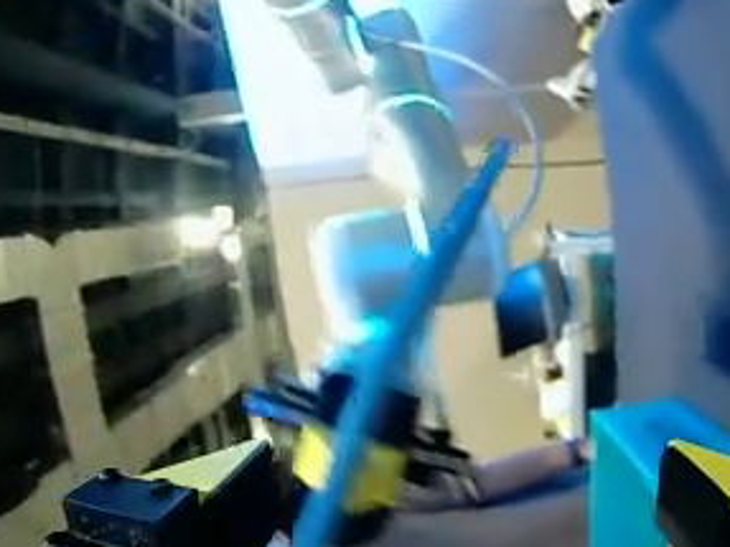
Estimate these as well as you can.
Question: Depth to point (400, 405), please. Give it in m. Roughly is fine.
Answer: Somewhere near 0.32 m.

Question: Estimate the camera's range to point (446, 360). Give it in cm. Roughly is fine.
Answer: The camera is 252 cm from point (446, 360).

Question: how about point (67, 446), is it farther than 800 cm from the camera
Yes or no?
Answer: no

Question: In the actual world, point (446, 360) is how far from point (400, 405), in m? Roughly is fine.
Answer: They're about 2.25 m apart.

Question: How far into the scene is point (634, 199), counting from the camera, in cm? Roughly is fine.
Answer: It's 83 cm away.

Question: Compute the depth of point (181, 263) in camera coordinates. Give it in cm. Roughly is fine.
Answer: The camera is 543 cm from point (181, 263).

